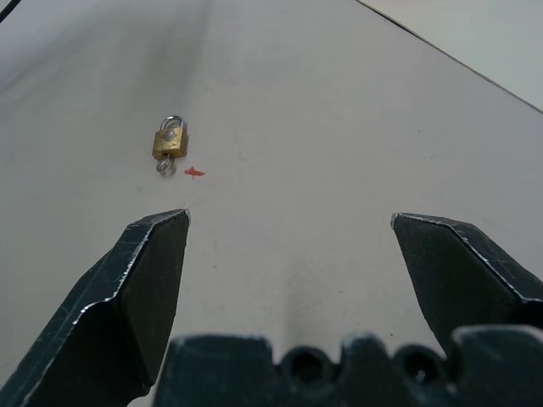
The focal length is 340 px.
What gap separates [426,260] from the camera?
84 millimetres

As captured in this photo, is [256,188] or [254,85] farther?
[254,85]

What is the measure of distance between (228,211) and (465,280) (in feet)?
0.544

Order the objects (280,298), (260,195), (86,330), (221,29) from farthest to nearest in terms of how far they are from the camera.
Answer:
(221,29), (260,195), (280,298), (86,330)

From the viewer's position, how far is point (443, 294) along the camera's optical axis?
0.252 feet

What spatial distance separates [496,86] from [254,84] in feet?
0.622

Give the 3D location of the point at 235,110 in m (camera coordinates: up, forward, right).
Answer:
(0.075, 0.275, -0.026)

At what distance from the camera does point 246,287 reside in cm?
19.0

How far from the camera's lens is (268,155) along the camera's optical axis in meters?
0.243

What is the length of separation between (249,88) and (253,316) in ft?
0.633

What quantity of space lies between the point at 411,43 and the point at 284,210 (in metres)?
0.206

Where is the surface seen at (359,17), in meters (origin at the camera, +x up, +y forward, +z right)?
(0.185, 0.333, 0.092)

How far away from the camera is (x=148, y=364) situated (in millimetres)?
65

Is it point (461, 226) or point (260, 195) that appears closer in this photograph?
point (461, 226)

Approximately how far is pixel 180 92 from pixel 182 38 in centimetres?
9.6

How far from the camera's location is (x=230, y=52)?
0.324 m

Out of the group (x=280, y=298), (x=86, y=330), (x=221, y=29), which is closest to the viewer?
(x=86, y=330)

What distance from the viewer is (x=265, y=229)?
209 mm

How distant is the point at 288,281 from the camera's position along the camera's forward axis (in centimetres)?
18.8

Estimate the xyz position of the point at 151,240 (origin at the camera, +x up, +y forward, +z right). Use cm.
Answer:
(-0.8, 7.1, -2.5)

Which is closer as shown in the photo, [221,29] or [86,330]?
[86,330]

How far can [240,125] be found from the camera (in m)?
0.265
